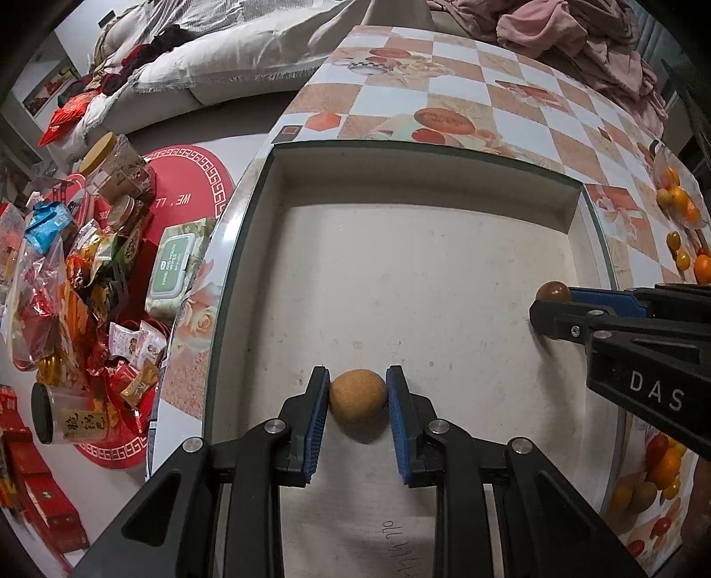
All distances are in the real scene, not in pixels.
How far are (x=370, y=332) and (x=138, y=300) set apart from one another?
0.380 metres

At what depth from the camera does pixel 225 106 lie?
1.036 m

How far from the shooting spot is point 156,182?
0.458 metres

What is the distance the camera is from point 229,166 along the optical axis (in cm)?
91.7

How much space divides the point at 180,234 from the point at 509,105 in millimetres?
451

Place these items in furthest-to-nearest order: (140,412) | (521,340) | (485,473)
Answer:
(140,412)
(521,340)
(485,473)

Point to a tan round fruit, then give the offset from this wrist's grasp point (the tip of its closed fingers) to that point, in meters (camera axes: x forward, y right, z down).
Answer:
(357, 399), offset (-0.023, 0.000, 0.004)

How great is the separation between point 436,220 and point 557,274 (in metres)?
0.088

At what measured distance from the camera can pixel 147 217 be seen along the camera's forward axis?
0.408 meters

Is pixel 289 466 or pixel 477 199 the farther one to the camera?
pixel 477 199

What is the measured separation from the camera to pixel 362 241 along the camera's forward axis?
0.153 metres

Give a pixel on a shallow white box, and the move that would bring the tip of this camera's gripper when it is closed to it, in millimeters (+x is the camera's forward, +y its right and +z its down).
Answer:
(426, 284), offset (12, 36, -45)

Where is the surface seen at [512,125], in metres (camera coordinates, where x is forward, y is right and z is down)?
(0.187, 0.144, -0.167)

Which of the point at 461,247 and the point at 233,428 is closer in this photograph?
the point at 233,428

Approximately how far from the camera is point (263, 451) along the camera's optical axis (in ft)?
0.219

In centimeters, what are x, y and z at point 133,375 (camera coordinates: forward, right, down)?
(28.5, -32.0, 10.1)

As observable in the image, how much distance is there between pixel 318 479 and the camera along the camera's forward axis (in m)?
0.116

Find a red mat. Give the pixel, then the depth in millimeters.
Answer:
(186, 187), 438 millimeters

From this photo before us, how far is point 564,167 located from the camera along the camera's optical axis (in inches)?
6.72

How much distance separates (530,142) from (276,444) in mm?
282
